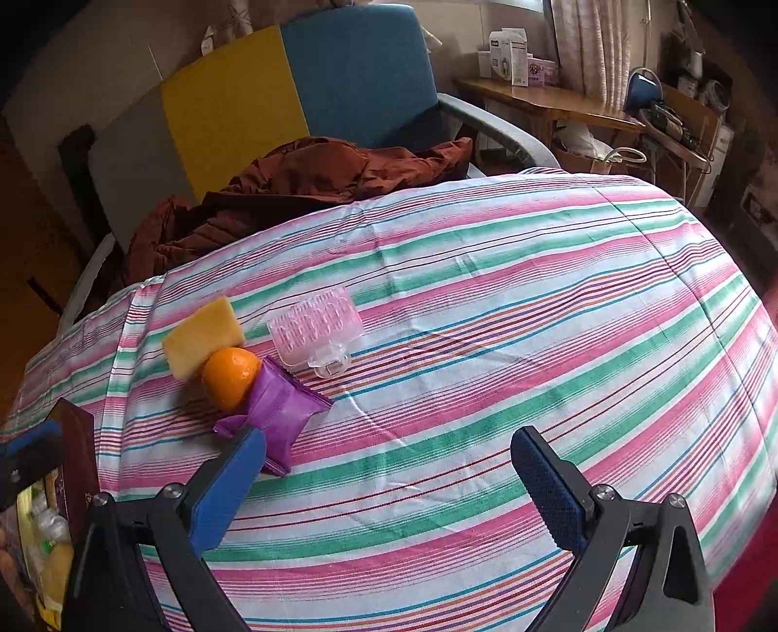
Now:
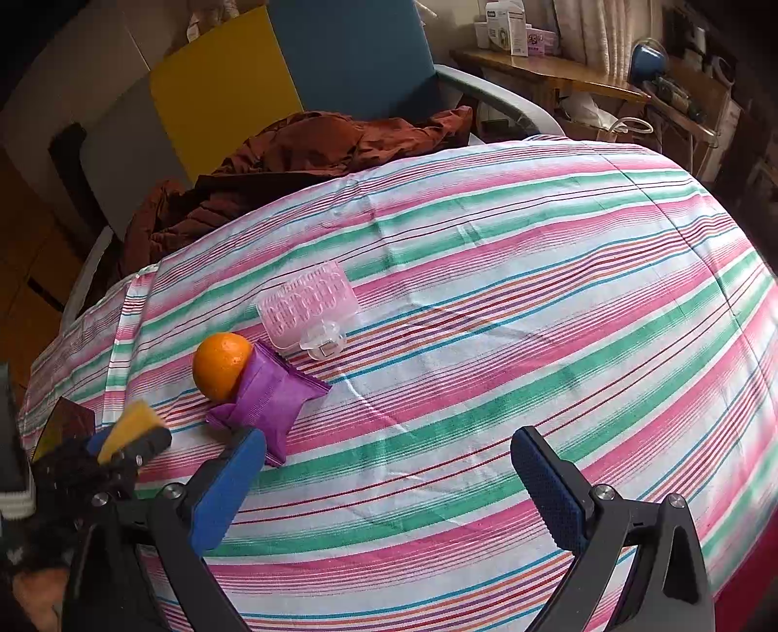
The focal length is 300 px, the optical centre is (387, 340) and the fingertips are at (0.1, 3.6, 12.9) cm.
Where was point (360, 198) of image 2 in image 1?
[364, 226]
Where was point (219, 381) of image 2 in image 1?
[228, 393]
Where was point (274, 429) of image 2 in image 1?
[281, 441]
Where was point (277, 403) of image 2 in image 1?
[284, 416]
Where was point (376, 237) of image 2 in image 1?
[379, 264]
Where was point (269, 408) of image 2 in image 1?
[277, 420]
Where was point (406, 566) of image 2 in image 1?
[403, 570]
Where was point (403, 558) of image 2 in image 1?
[401, 563]
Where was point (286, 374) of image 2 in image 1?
[294, 389]
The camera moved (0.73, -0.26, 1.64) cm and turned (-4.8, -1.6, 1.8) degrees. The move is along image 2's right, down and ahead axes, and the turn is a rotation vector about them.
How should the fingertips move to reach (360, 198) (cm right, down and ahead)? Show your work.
In image 1: (364, 226)
Lens distortion: small
Without the rotation = (364, 226) rotated by (4.8, 1.6, -1.8) degrees = (368, 197)
Shift in x = 368 − 360 = 8 px, too small to triangulate
Depth ≈ 28.0 cm
Right of the camera ≈ -2.8 cm
Down from the camera ≈ -14.5 cm
Offset = (right, down, depth) − fingertips = (-2.8, -14.5, 28.0) − (0.1, 3.6, 12.9) = (-2.9, -18.1, 15.1) cm
Would closing now pinch that exact spot? no
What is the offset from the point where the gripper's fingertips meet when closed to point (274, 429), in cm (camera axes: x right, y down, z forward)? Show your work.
In image 1: (281, 441)
Lens distortion: small
Without the rotation = (281, 441) rotated by (4.8, 1.6, -1.8) degrees = (296, 416)
Shift in x = 296 − 274 = 22 px
Pixels from centre = 296 − 387 = -91 px
Depth = (focal length × move right − pixels from centre × move ahead) ÷ shift = (300 × 0.73 − (-91) × 1.64) ÷ 22 = (219 − (-149.24)) ÷ 22 = 368.24 ÷ 22 = 16.7 cm
Right of the camera ≈ -6.8 cm
Down from the camera ≈ 5.4 cm
Offset = (right, down, depth) − fingertips = (-6.8, 5.4, 16.7) − (0.1, 3.6, 12.9) = (-6.9, 1.8, 3.8) cm
Would closing now pinch that exact spot? no
